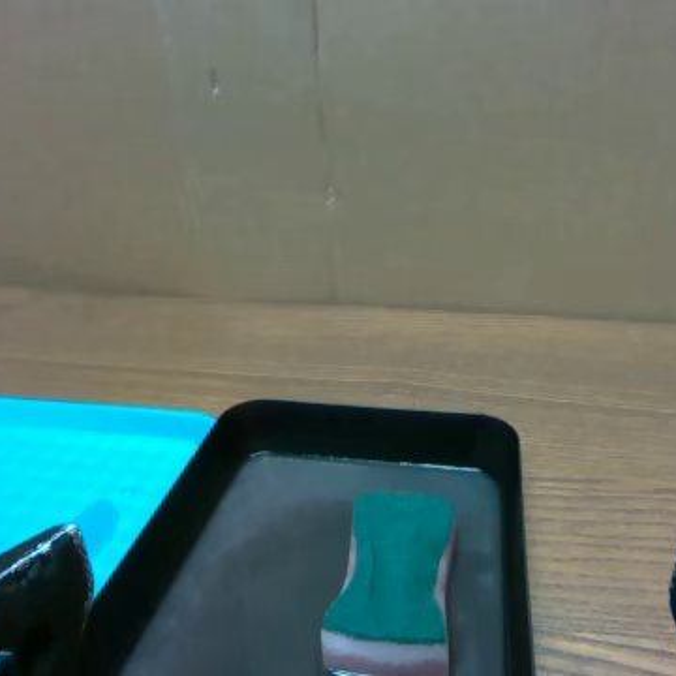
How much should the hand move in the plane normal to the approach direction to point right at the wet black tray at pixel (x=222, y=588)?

Left 8.1 cm, down 17.6 cm.

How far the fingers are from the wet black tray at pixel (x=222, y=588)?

25.0 cm.

